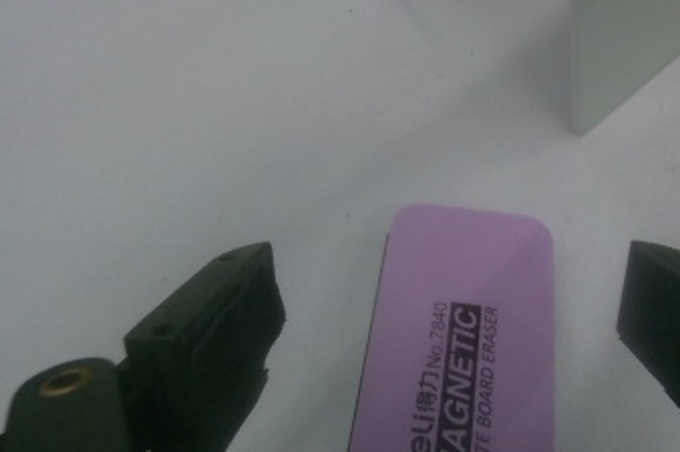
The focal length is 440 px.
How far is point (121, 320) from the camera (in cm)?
15.3
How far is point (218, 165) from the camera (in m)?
0.183
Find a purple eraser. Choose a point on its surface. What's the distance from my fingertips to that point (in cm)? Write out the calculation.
Where the fingertips would meet: pixel (443, 266), depth ≈ 11.4 cm
Purple eraser: pixel (455, 408), depth ≈ 11.1 cm
Forward = object depth − fingertip depth = 11.1 − 11.4 = -0.3 cm
Right of the fingertips ≈ 0.3 cm
Down from the fingertips ≈ 3.6 cm
Straight-line distance = √(forward² + right² + down²) = √((-0.3)² + 0.3² + 3.6²) = 3.6 cm
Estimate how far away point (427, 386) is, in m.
0.113
